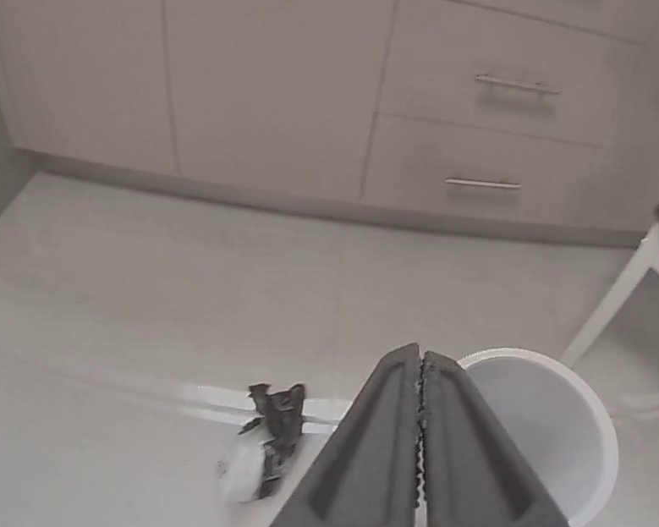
Between point <359, 367> and point <283, 456>, the lens is nearest to point <283, 456>.
The range offset of point <49, 128> beyond point <227, 433> is 5 inches.
The Euclidean distance from point <283, 456> to point <359, 367> measures 8 inches.
Straight-line distance, point <644, 190> to point <49, 128>: 51 inches.
Checking point <303, 447> against point <644, 190>, the one with less depth is point <303, 447>.
The camera is separated from point <233, 377> by 30 inches.
